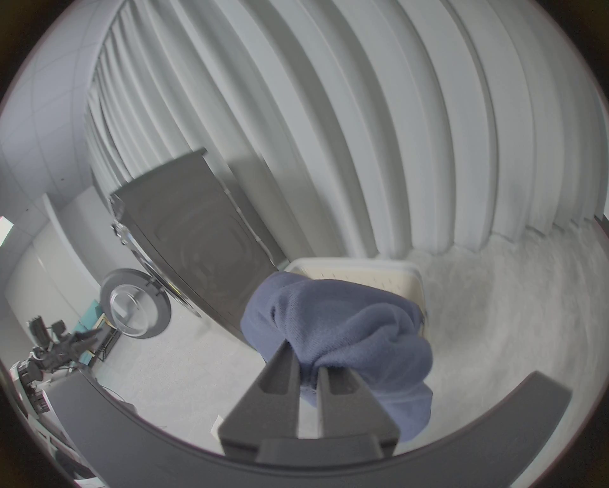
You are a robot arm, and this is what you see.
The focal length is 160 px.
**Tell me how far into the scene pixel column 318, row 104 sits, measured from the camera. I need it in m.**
0.475 m, roughly.

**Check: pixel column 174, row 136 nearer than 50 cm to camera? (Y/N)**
N

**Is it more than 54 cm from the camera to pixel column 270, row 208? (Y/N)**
Y

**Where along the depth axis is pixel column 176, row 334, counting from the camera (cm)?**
It's about 104.5 cm away.

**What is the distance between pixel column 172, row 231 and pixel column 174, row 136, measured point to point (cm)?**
About 78.6 cm.

